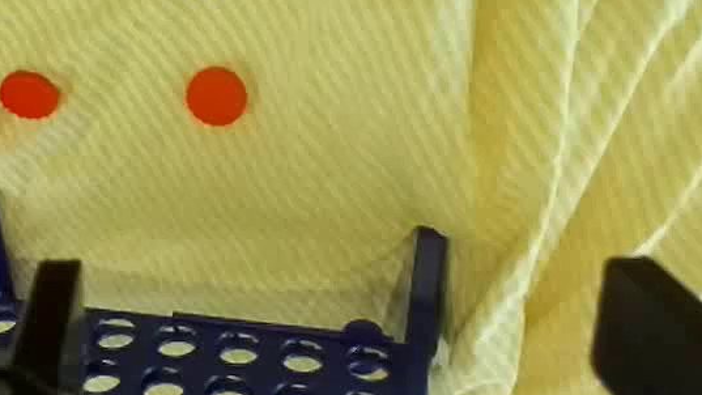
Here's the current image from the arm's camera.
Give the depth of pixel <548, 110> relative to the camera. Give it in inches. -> Depth: 18.1 inches.
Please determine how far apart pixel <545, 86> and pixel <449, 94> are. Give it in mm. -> Best guess: 44 millimeters.
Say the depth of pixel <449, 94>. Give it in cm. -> Depth: 47.3 centimeters.
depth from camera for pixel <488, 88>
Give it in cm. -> It's 47.1 centimeters away.
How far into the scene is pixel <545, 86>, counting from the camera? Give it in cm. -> Its depth is about 45.7 centimeters.
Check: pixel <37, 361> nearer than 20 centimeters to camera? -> Yes
